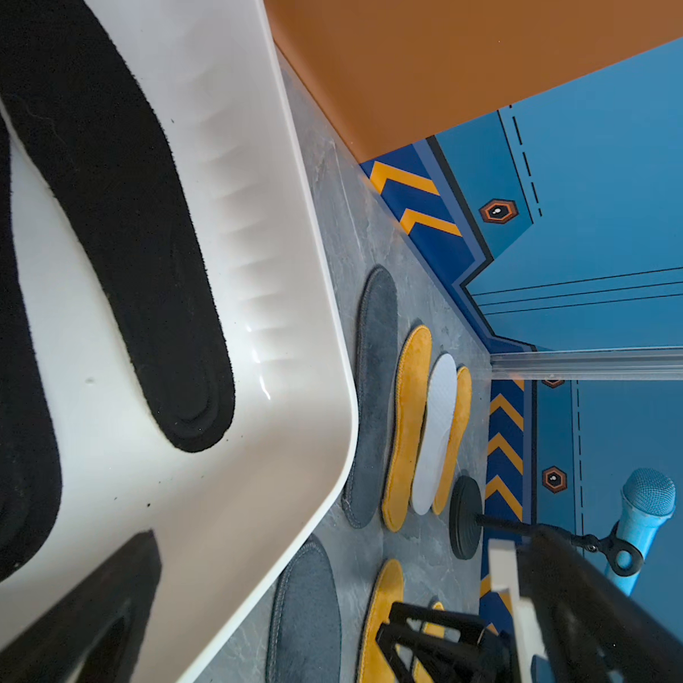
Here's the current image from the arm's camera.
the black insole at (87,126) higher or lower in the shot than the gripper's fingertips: higher
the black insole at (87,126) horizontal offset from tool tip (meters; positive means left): 0.129
